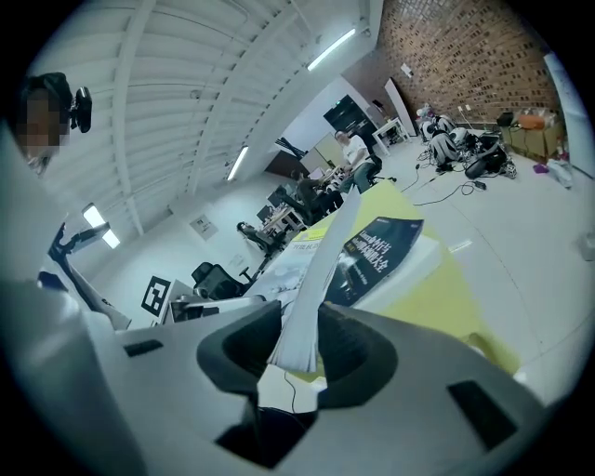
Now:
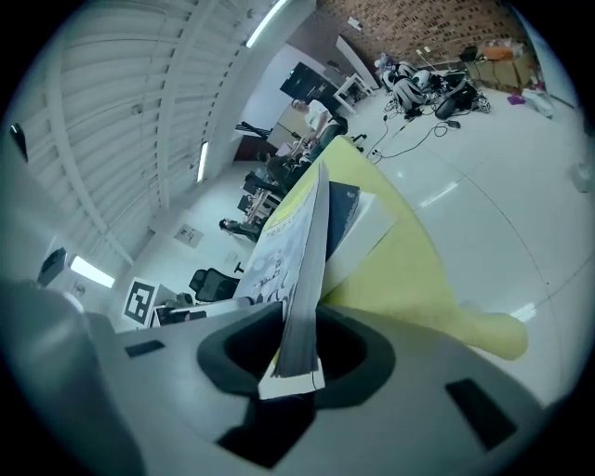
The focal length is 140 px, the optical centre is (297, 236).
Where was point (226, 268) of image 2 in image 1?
[230, 269]
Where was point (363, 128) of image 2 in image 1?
[394, 172]
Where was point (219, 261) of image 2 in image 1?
[225, 261]
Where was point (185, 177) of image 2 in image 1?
[217, 172]
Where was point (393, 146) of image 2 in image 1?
[420, 195]
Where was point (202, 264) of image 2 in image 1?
[209, 258]
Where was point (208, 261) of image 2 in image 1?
[216, 257]
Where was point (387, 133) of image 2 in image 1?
[416, 181]
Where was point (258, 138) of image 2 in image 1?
[293, 156]
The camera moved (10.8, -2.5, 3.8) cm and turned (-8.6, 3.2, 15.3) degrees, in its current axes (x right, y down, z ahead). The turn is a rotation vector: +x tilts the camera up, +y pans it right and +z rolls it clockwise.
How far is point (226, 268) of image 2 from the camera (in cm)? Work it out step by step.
In image 1: (230, 269)
Lens distortion: small
Without the rotation = (230, 269) rotated by (8.6, -3.2, -15.3) degrees = (231, 265)
Shift in x = 231 − 226 = 5 px, too small to triangulate
Depth ≈ 320.9 cm
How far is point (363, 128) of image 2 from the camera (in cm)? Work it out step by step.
In image 1: (394, 172)
Lens distortion: too large to triangulate
Depth ≈ 209.9 cm
